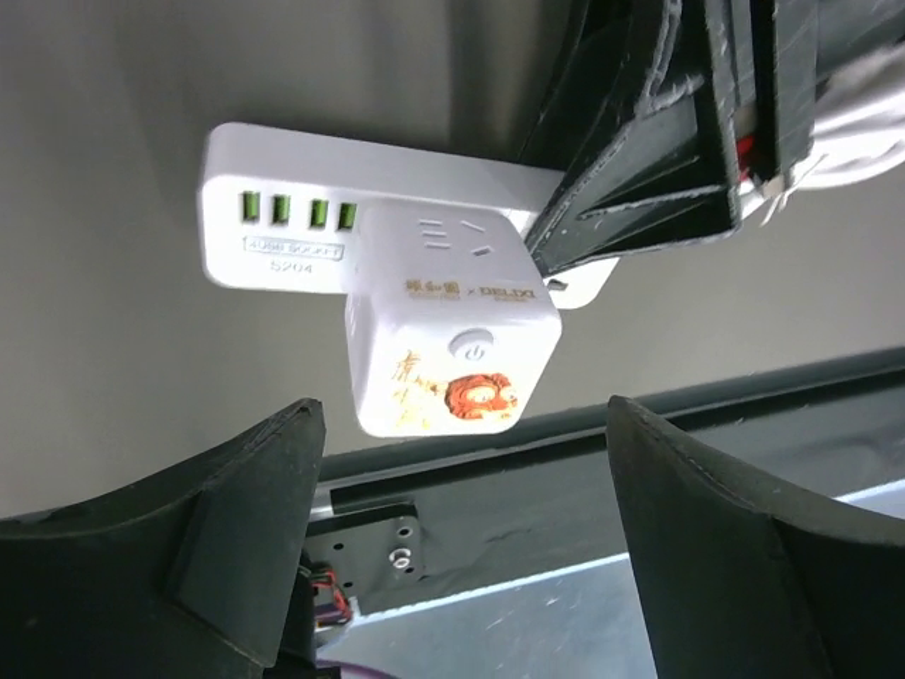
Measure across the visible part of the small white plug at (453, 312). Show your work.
Physical span ≈ 7.8 cm
Endpoints: (453, 207), (453, 433)
Span in the image = 433 - 207 = 226 px
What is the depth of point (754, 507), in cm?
7.7
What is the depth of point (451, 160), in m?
0.209
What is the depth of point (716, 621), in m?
0.083
